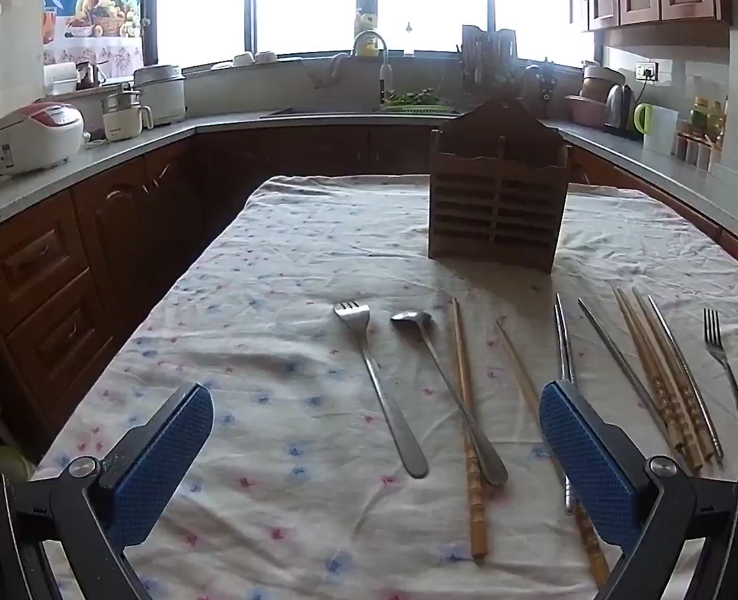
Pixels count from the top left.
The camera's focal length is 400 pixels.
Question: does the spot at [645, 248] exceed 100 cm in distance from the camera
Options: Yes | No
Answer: No

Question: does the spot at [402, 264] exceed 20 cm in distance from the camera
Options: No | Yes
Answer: Yes

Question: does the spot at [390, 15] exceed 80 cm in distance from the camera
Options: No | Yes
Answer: Yes

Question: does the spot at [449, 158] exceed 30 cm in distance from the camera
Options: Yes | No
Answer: Yes

